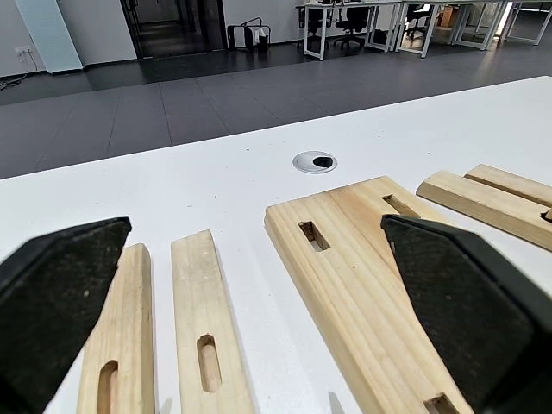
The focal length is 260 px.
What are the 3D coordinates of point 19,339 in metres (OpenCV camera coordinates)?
(-0.052, 0.025, 0.052)

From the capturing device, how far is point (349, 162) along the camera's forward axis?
38.7cm

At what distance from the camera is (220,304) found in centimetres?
18.9

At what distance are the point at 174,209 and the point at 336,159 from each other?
0.245 m

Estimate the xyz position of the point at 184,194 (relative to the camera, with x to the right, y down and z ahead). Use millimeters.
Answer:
(-118, -31, 342)

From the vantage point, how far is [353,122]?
50.6cm

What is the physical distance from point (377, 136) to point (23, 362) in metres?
0.492

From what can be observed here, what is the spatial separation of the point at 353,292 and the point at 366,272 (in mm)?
23

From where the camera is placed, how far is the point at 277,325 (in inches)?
7.62

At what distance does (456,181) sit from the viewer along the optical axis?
0.971 ft

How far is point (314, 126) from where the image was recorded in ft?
1.631

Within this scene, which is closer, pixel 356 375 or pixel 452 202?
pixel 356 375

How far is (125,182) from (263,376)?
1.073 feet

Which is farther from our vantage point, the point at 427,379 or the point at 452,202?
the point at 452,202

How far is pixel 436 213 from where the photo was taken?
246 millimetres

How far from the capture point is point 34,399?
0.056 metres

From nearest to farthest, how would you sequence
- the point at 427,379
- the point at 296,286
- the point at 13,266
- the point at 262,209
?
1. the point at 13,266
2. the point at 427,379
3. the point at 296,286
4. the point at 262,209

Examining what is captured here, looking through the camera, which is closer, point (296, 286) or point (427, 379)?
point (427, 379)

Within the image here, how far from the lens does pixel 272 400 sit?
15.7 centimetres

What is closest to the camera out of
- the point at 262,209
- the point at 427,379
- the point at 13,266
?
the point at 13,266

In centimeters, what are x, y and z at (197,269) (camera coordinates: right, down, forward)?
(-6.3, 4.2, 21.5)

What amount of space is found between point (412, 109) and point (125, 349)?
61.7 cm

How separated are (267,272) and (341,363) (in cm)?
9.4
